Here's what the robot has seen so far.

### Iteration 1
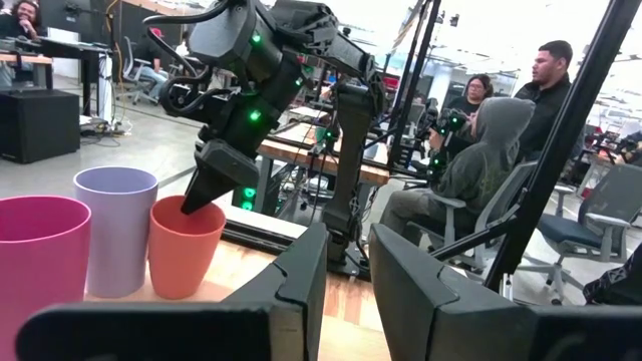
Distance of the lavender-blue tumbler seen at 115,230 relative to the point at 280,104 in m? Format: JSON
{"result_m": 0.21}
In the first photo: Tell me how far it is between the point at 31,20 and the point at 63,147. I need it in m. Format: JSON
{"result_m": 1.34}

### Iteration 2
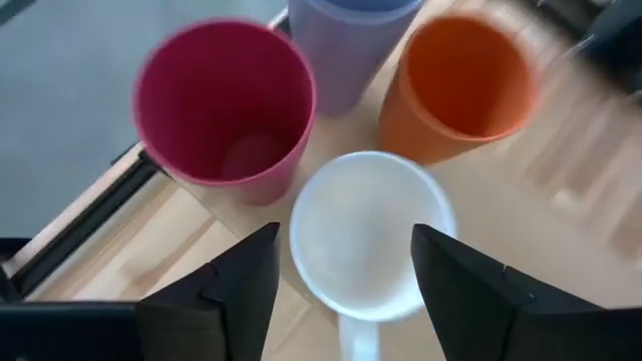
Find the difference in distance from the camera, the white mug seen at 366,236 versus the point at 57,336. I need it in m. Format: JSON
{"result_m": 0.14}
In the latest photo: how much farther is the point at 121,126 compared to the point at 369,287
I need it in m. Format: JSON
{"result_m": 1.16}

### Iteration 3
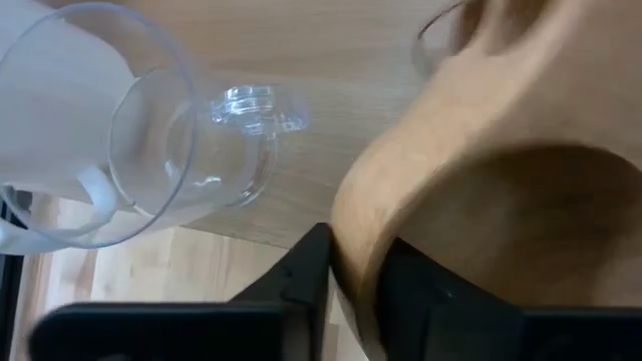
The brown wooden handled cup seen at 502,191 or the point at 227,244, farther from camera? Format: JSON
{"result": "point at 227,244"}
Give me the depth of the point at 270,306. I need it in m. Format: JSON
{"result_m": 0.04}
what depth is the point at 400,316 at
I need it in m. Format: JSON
{"result_m": 0.07}
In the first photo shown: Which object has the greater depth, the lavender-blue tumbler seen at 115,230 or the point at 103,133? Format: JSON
{"result": "point at 103,133"}
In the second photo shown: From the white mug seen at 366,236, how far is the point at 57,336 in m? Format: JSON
{"result_m": 0.15}
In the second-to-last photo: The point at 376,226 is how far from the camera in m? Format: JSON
{"result_m": 0.18}
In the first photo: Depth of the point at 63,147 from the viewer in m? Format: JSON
{"result_m": 3.10}
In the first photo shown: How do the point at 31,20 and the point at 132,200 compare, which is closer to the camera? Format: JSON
{"result": "point at 132,200"}
